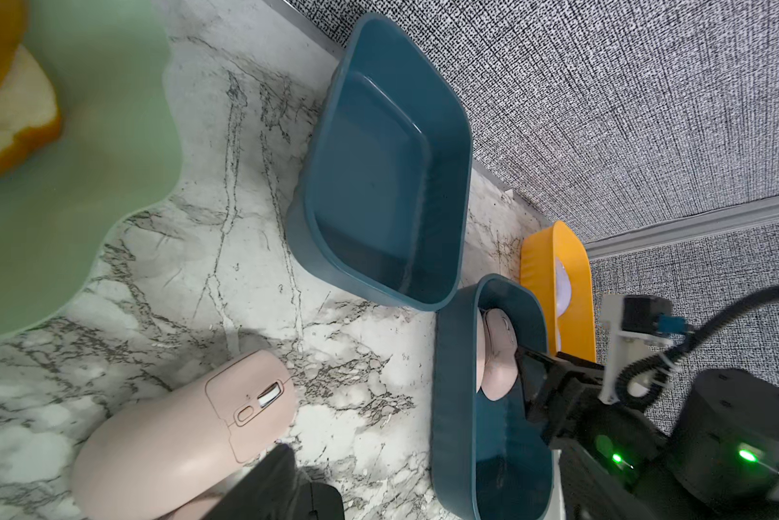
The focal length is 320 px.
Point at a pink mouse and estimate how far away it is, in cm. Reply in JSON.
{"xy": [175, 441], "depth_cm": 16.9}
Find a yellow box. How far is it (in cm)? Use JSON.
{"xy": [553, 242], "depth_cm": 48.3}
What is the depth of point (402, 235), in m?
0.350
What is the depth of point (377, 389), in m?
0.297
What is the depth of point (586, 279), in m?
0.573
